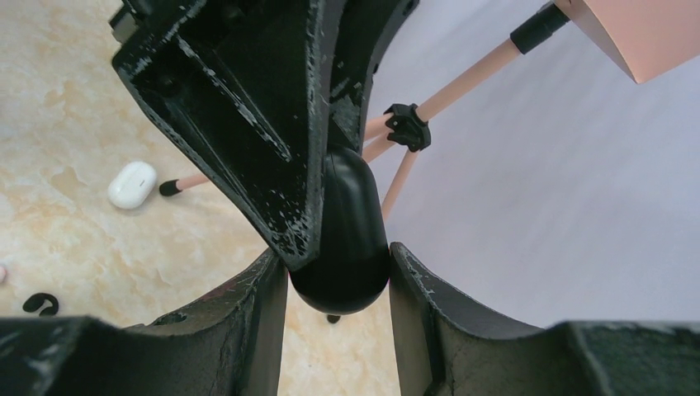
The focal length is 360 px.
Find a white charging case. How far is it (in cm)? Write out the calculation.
Pixel: (132, 185)
Edge pixels: (116, 205), (150, 165)
Apparent size = sqrt((150 - 116)**2 + (205 - 165)**2) = 52 px
Physical size ~ 6.3 cm
Distance from the camera = focal length * physical size / apparent size = 360 * 6.3 / 52 = 43.6 cm
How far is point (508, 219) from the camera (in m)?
0.579
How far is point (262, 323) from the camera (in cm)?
9.3
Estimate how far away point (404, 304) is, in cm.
11.0
